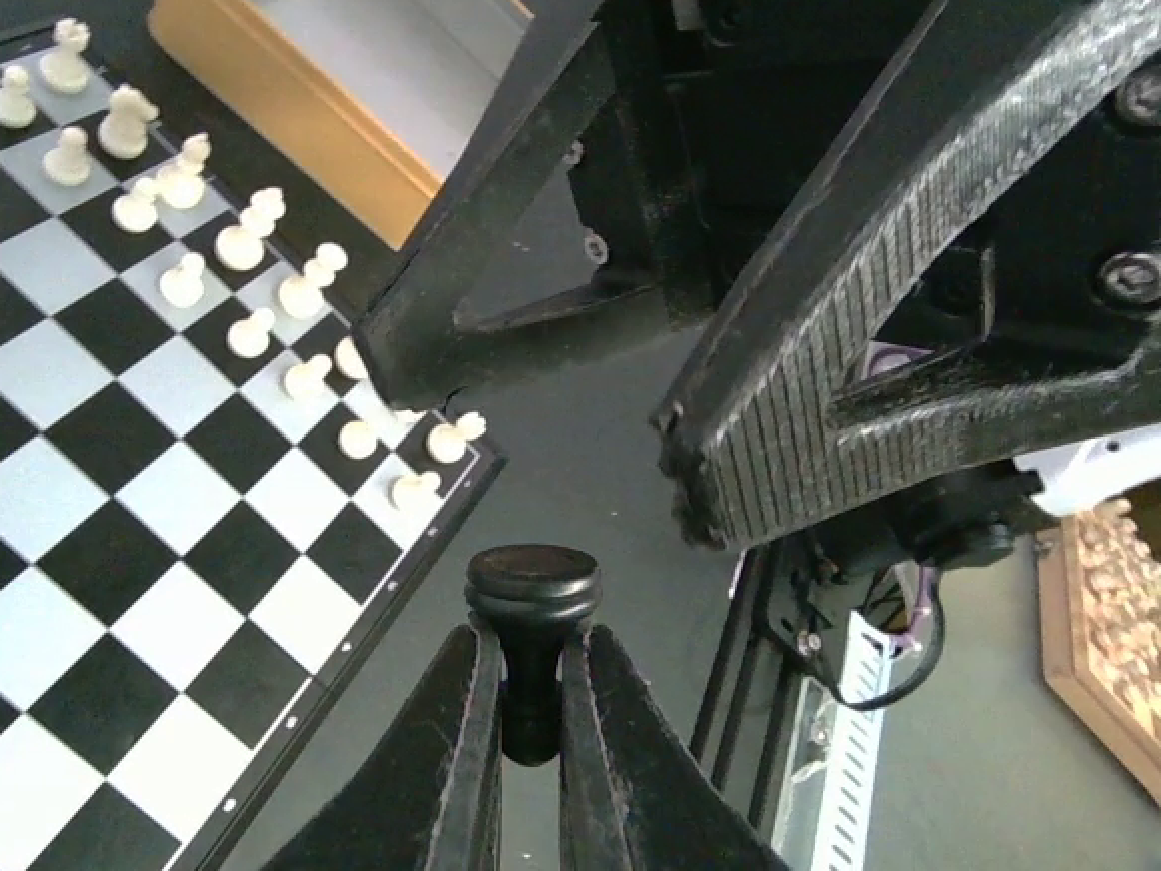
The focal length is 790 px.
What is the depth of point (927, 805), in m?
0.488
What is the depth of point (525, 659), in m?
0.086
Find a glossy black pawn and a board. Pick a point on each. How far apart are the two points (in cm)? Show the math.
Glossy black pawn: pixel (533, 591), depth ≈ 8.4 cm
Board: pixel (147, 569), depth ≈ 26.7 cm
Offset in the image plane ≈ 13.7 cm
Depth offset = 26.7 − 8.4 = 18.3 cm
Straight-line distance = √(offset in the image plane² + depth offset²) = √(13.7² + 18.3²) = 22.9 cm
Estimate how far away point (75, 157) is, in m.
0.303
